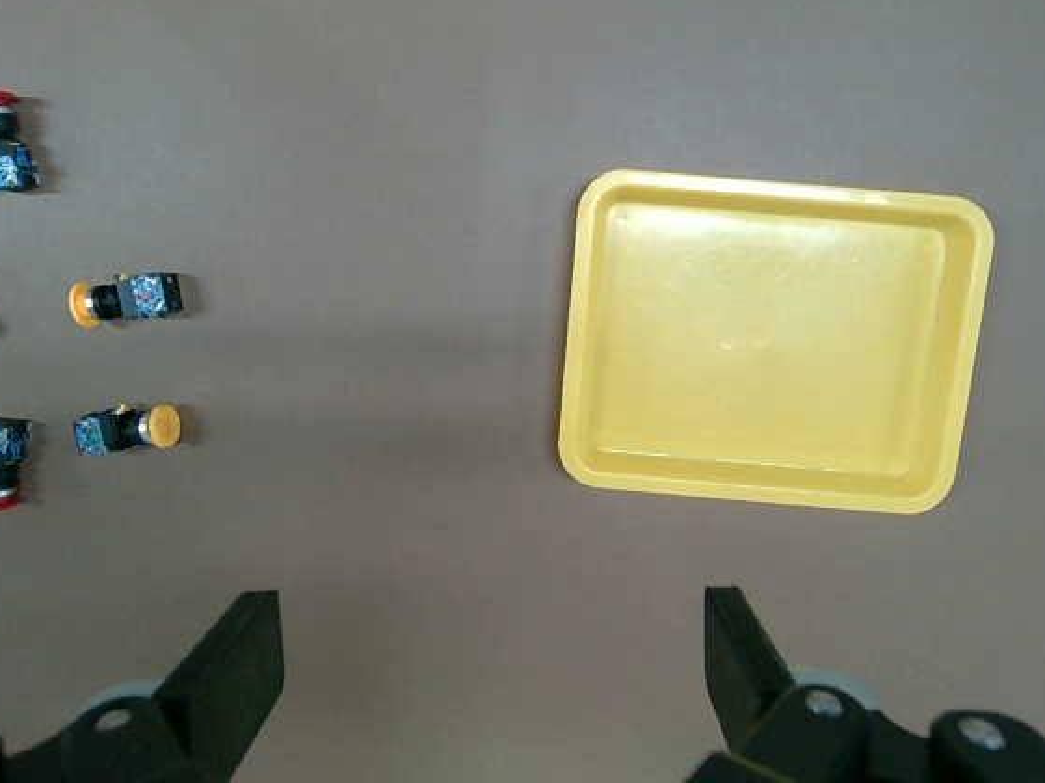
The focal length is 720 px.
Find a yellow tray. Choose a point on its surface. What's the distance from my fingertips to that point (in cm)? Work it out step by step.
Where the fingertips would meet: at (494, 601), depth ≈ 16.4 cm
Yellow tray: at (770, 341), depth ≈ 61.3 cm
Forward = object depth - fingertip depth = 61.3 - 16.4 = 44.9 cm
Right of the fingertips ≈ 20.6 cm
Down from the fingertips ≈ -5.8 cm
Straight-line distance = √(forward² + right² + down²) = √(44.9² + 20.6² + (-5.8)²) = 49.7 cm
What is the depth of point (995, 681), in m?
0.65
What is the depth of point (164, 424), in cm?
62.2
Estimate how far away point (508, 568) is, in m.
0.65
